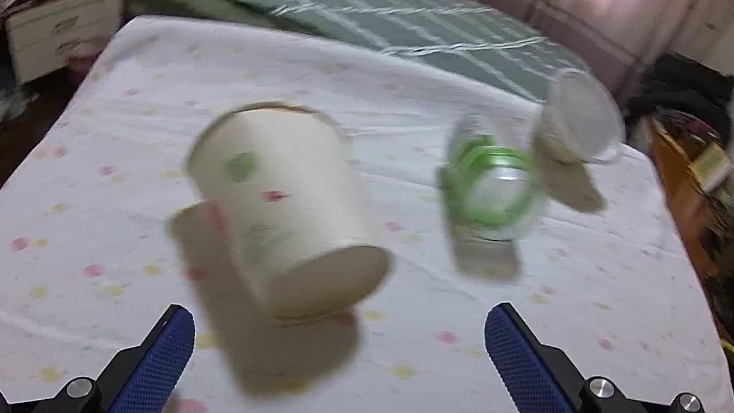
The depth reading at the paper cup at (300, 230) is 12.5 cm.
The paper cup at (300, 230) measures 5.8 cm across.
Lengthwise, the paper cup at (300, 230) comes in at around 9.7 cm.
